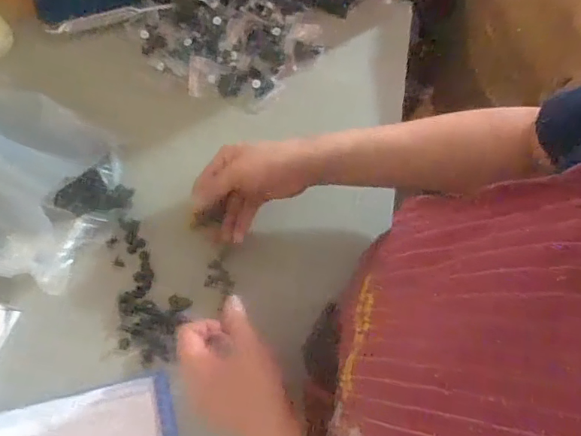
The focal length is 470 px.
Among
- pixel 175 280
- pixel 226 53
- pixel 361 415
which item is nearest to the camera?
pixel 361 415

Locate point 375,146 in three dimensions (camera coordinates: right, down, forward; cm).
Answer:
(8.0, -7.1, 47.0)

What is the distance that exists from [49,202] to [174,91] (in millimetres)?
218

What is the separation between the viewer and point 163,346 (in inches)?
19.53

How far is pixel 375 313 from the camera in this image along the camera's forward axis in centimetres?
31.1

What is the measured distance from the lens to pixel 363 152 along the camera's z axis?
472 mm

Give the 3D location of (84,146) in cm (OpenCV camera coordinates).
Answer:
(-23.9, -8.3, 51.8)

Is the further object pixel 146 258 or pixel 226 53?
pixel 226 53

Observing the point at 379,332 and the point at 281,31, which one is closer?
the point at 379,332

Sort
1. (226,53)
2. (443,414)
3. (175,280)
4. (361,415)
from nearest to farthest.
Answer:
(443,414) → (361,415) → (175,280) → (226,53)

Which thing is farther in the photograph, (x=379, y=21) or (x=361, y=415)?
(x=379, y=21)

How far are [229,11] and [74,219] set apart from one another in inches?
12.90

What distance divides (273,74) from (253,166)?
0.587 feet

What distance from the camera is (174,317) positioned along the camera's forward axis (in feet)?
1.652

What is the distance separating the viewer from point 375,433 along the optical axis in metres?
0.271

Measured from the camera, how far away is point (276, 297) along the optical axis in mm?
528

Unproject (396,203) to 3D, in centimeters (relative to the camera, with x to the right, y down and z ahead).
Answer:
(10.4, -1.6, 48.8)

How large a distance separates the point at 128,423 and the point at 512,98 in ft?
1.995

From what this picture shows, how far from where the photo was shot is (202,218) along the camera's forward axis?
0.488m

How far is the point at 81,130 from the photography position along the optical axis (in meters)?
0.521

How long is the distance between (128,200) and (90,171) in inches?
2.12

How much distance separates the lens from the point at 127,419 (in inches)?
18.67

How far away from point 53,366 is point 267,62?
43.6cm
